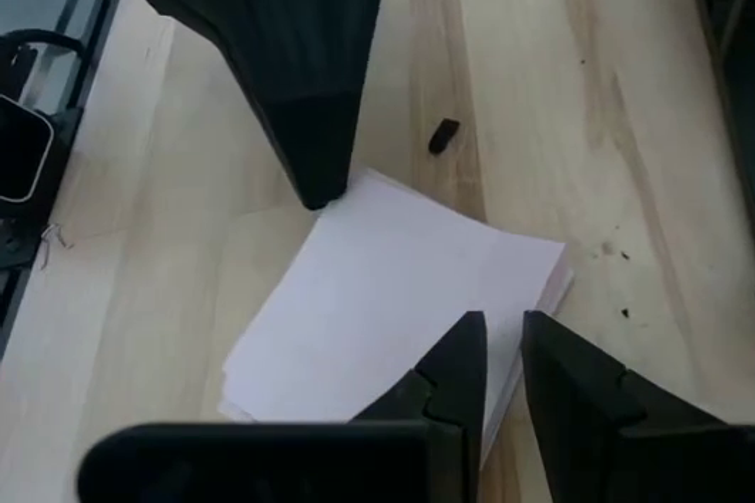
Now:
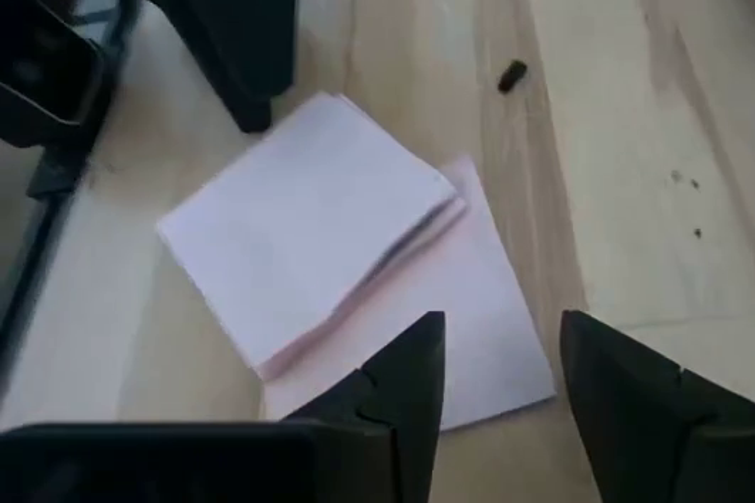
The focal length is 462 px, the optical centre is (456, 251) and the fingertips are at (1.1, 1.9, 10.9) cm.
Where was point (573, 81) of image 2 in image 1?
[505, 139]
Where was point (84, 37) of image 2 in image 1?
[33, 110]
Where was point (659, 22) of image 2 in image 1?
[596, 66]
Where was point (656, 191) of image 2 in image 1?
[584, 266]
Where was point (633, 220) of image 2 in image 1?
[560, 299]
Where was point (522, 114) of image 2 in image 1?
[453, 180]
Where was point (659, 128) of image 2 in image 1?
[590, 192]
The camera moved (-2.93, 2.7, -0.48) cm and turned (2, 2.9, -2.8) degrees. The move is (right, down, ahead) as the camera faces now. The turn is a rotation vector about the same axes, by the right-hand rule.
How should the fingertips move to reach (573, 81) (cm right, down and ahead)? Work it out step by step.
Match in image 1: (505, 139)
Lens distortion: small
Without the rotation = (505, 139) rotated by (-2, -2.9, 2.8) degrees = (486, 158)
Shift in x = 486 - 573 = -87 px
Pixels from centre = 486 - 456 = 30 px
Depth = (focal length * move right - pixels from centre * move ahead) / shift = (462 * (-2.93) - 30 * (-0.48)) / (-87) = (-1353.66 - (-14.4)) / (-87) = -1339.26 / (-87) = 15.4 cm
Right of the camera = (x - centre x) * depth / focal length = (573 - 456) * 15.4 / 462 = 3.9 cm
Down from the camera = (y - centre y) * depth / focal length = (81 - 251) * 15.4 / 462 = -5.7 cm
From the fingertips = (right, down, depth) - fingertips = (3.9, -5.7, 15.4) - (1.1, 1.9, 10.9) = (2.8, -7.6, 4.5) cm
Is that point where the fingertips would close? no
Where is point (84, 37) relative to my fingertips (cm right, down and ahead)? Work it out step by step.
Match in image 1: (33, 110)
Lens distortion: small
Without the rotation = (33, 110) rotated by (-2, -2.9, 2.8) degrees = (0, 99)
Shift in x = 0 - 84 = -84 px
Pixels from centre = 0 - 456 = -456 px
Depth = (focal length * move right - pixels from centre * move ahead) / shift = (462 * (-2.93) - (-456) * (-0.48)) / (-84) = (-1353.66 - 218.88) / (-84) = -1572.54 / (-84) = 18.7 cm
Right of the camera: about -15.3 cm
Down from the camera: about -8.8 cm
From the fingertips = (right, down, depth) - fingertips = (-15.3, -8.8, 18.7) - (1.1, 1.9, 10.9) = (-16.4, -10.7, 7.8) cm
Is that point where the fingertips would close? no
